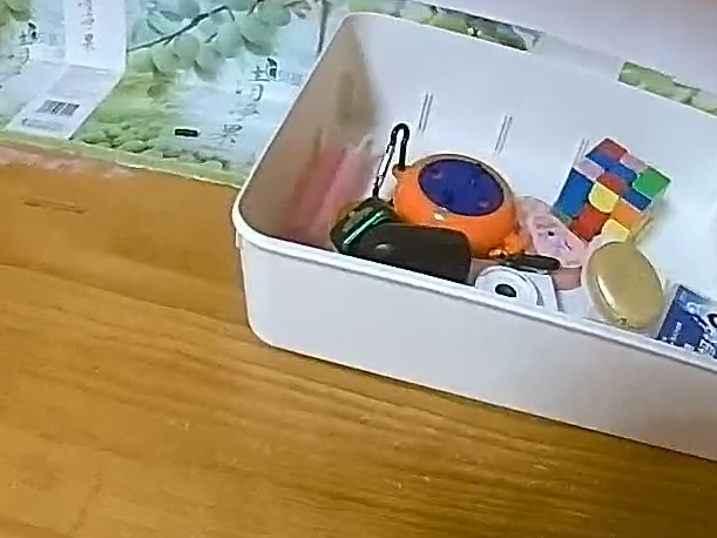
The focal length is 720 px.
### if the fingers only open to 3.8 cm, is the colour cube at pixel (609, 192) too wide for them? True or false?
true

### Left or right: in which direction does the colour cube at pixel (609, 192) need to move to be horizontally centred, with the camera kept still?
left

